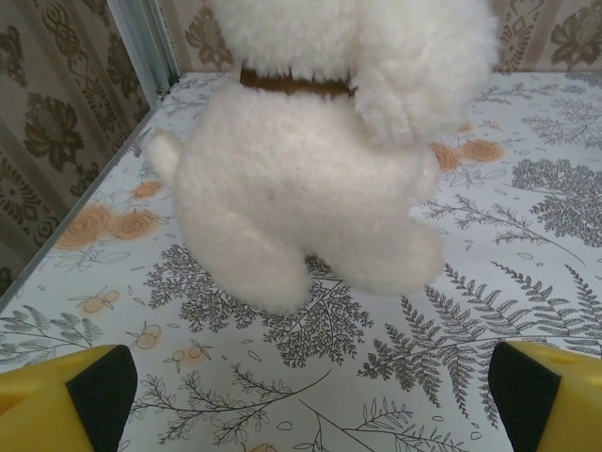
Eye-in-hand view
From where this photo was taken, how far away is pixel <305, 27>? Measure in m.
0.119m

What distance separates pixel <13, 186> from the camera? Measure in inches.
11.8in

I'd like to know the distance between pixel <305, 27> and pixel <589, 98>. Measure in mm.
358mm

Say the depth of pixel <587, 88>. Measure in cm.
35.9cm

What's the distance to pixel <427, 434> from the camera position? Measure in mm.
166mm

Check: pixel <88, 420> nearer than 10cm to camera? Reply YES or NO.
YES

